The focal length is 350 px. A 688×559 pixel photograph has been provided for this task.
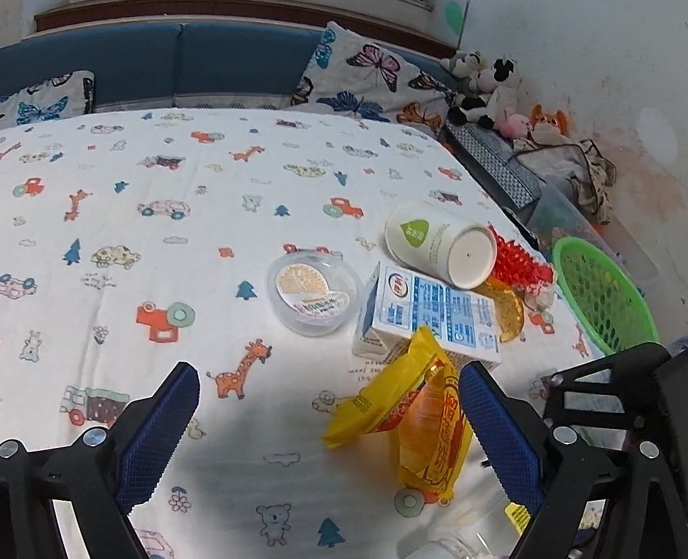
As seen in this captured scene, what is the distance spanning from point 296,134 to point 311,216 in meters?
0.192

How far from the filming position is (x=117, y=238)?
0.261 meters

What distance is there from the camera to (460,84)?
1293 millimetres

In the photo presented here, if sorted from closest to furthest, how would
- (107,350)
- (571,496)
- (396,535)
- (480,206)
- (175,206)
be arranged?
1. (571,496)
2. (396,535)
3. (107,350)
4. (175,206)
5. (480,206)

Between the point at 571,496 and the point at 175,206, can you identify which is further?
the point at 175,206

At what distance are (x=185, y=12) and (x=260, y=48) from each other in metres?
0.447

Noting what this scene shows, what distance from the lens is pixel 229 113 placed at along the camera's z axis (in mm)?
471

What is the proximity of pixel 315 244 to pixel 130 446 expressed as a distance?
0.889 ft

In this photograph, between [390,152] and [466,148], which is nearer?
[390,152]

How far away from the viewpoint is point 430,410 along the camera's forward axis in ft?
0.627

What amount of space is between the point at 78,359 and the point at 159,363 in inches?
2.50

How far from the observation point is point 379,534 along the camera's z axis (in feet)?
0.557

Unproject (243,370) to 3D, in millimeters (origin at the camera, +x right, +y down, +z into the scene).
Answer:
(-68, 62, 221)

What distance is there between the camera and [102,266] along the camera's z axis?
23.8cm

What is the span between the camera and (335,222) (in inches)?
13.92

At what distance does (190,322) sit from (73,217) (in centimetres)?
18.2

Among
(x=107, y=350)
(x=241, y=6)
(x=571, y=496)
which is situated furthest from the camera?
(x=241, y=6)

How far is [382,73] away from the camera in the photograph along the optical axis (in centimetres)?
108.2

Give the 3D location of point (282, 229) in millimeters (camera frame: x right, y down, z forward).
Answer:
(-59, -48, 324)

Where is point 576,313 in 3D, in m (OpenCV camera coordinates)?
(0.301, 0.045, 0.373)

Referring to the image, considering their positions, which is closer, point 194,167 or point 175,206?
point 175,206

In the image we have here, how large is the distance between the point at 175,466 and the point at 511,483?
0.179 m

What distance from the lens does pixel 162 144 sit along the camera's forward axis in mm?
370
